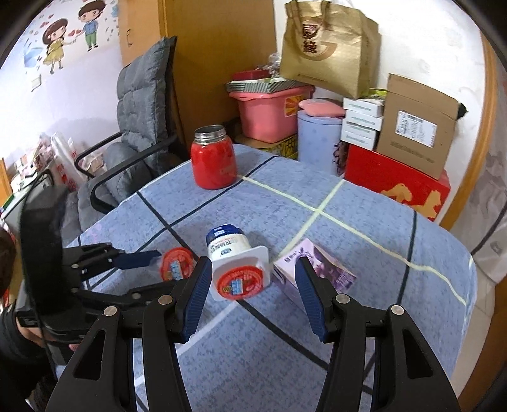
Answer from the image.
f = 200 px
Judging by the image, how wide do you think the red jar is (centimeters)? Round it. 8 centimetres
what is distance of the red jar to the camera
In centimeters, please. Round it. 31 centimetres
